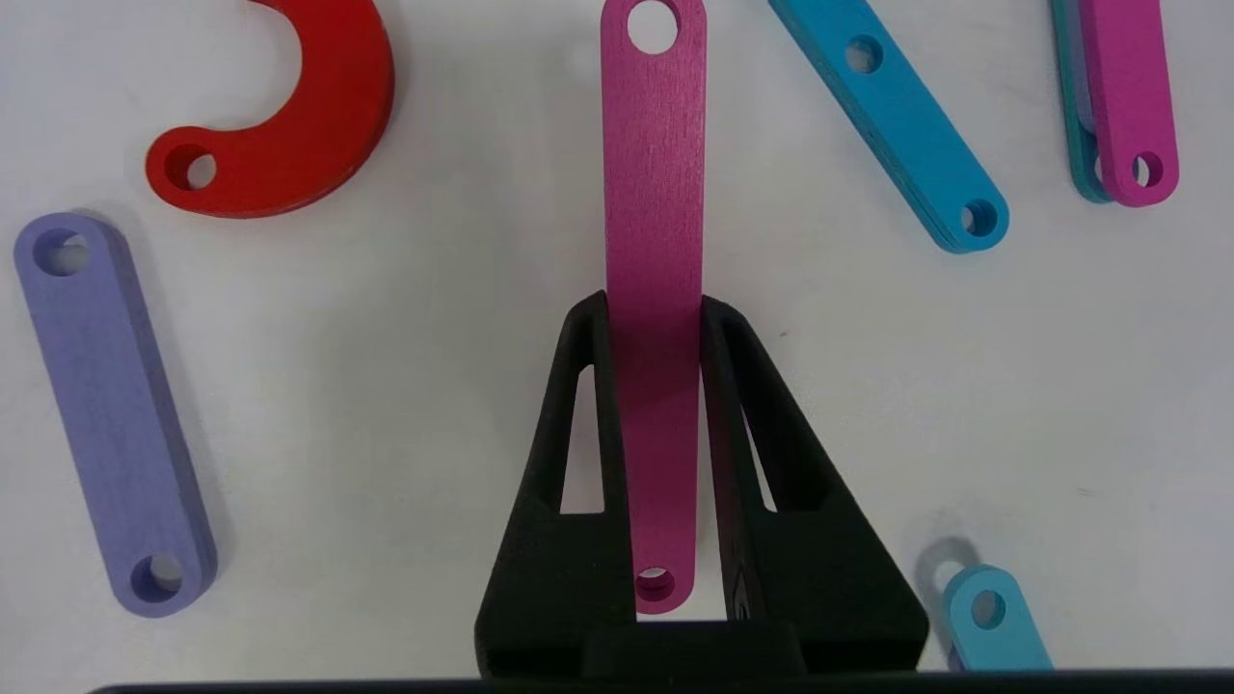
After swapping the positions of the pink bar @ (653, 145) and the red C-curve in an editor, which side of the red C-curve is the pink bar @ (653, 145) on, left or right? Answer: left
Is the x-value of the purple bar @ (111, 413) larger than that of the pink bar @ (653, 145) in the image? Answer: no
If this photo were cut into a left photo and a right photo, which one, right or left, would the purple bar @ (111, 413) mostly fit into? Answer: left
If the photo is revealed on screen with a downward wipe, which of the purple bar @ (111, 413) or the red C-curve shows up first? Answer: the red C-curve
